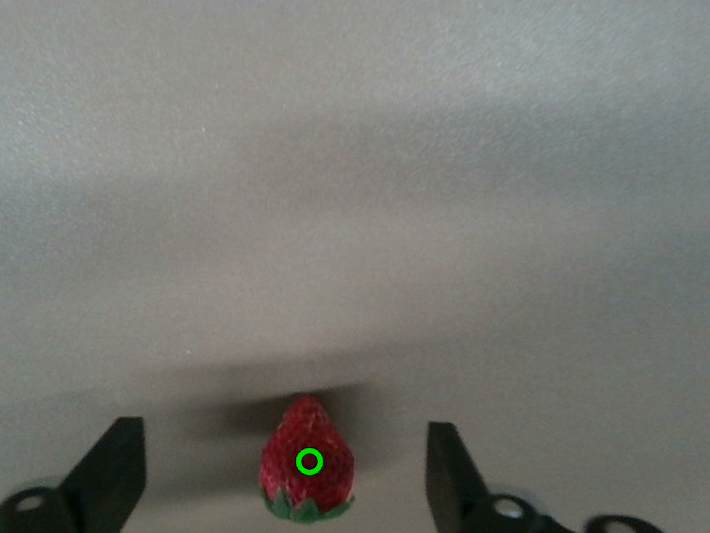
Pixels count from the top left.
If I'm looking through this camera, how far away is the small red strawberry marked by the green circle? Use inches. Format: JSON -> {"result_in": 6.3}
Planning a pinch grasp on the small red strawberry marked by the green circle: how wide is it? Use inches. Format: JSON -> {"result_in": 1.2}
